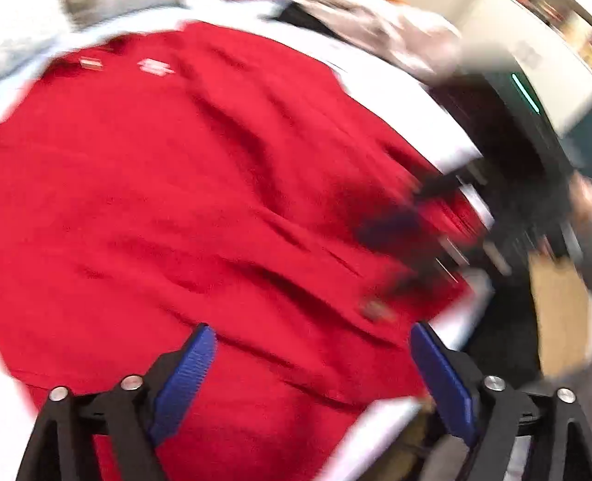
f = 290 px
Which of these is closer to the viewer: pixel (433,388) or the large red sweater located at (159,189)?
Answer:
pixel (433,388)
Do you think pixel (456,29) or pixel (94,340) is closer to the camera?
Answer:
pixel (94,340)
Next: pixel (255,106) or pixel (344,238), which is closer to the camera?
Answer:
pixel (344,238)
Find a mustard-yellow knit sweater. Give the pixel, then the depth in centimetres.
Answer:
no mustard-yellow knit sweater in view
